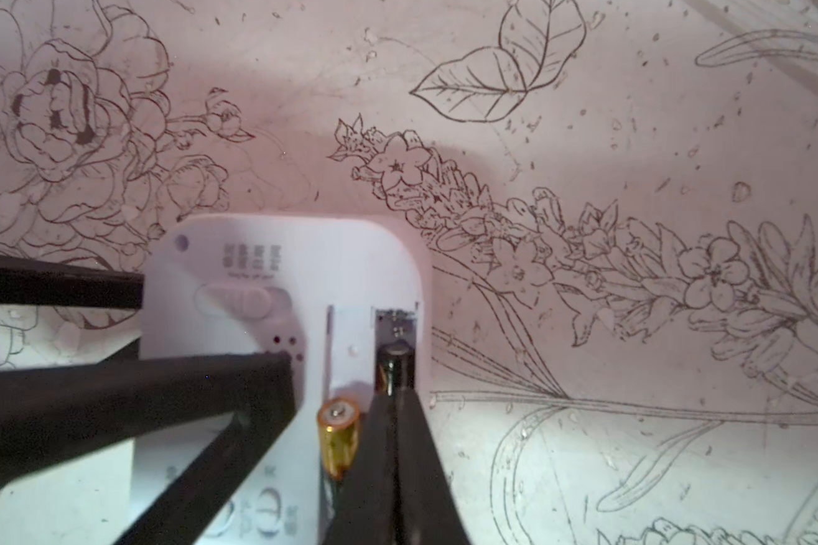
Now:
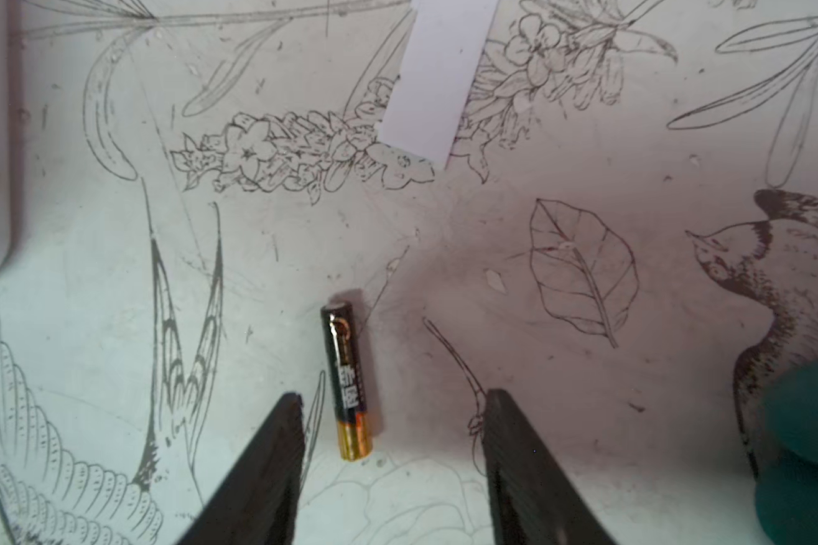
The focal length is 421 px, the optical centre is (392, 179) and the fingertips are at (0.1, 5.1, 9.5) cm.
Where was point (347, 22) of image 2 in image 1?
[789, 436]
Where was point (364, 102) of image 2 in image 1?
[809, 533]
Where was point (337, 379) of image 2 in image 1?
out of view
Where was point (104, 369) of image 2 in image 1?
out of view
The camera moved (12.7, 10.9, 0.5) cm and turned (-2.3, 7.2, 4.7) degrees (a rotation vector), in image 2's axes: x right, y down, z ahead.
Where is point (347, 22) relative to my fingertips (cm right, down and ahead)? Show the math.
Match in image 1: (789, 436)
Lens distortion: small
Without the rotation = (789, 436) rotated by (2.3, -7.2, -4.7) degrees = (709, 362)
Shift in x = 709 - 347 = 362 px
Pixels from centre = 709 - 392 = 317 px
Depth = (focal length * move right - pixels from centre * move ahead) / shift = (421 * 12.7 - 317 * 0.5) / 362 = (5346.7 - 158.5) / 362 = 5188.2 / 362 = 14.3 cm
Right of the camera ~ -1.5 cm
Down from the camera ~ -5.0 cm
Offset = (right, down, depth) - fingertips = (-1.5, -5.0, 14.3) - (0.1, 5.1, 9.5) = (-1.6, -10.1, 4.8) cm
Between the fingers? no
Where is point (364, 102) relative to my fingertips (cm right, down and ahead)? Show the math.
Match in image 1: (809, 533)
Lens distortion: small
Without the rotation = (809, 533) rotated by (2.3, -7.2, -4.7) degrees = (728, 442)
Shift in x = 728 - 364 = 364 px
Pixels from centre = 728 - 392 = 336 px
Depth = (focal length * move right - pixels from centre * move ahead) / shift = (421 * 12.7 - 336 * 0.5) / 364 = (5346.7 - 168) / 364 = 5178.7 / 364 = 14.2 cm
Right of the camera ~ -0.9 cm
Down from the camera ~ -2.4 cm
Offset = (right, down, depth) - fingertips = (-0.9, -2.4, 14.2) - (0.1, 5.1, 9.5) = (-1.0, -7.5, 4.7) cm
Between the fingers? no
